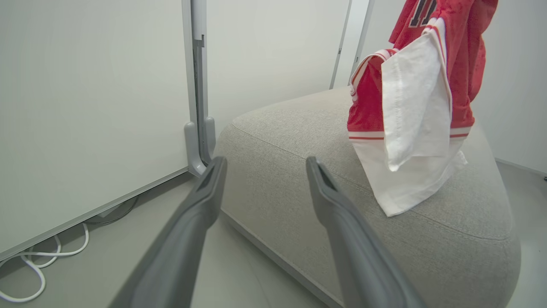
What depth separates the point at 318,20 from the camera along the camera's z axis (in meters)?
1.048

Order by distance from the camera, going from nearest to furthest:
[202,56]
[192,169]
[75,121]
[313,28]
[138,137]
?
[75,121] → [138,137] → [202,56] → [192,169] → [313,28]

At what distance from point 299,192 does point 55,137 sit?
51.0 cm

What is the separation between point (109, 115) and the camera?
48.2cm

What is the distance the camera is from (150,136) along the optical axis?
58.5 cm

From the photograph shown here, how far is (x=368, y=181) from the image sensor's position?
0.303m

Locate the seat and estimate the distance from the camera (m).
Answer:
(299, 149), 0.369 m

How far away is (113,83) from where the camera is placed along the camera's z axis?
18.38 inches

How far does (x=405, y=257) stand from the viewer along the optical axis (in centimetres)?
26.0

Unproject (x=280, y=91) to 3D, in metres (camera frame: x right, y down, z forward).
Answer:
(0.036, -0.278, 1.033)

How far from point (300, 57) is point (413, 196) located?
36.92 inches

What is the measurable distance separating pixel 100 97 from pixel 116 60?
0.298ft

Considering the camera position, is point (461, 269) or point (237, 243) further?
point (237, 243)

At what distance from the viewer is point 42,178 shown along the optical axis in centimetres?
41.6

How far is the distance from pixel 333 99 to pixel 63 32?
24.52 inches

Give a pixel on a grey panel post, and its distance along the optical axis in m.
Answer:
(196,128), 0.705 m

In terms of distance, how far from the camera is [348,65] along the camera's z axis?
141.4cm

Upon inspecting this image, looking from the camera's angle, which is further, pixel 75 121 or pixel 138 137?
pixel 138 137

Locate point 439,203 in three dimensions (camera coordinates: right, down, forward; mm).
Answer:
(215, 73, 265)
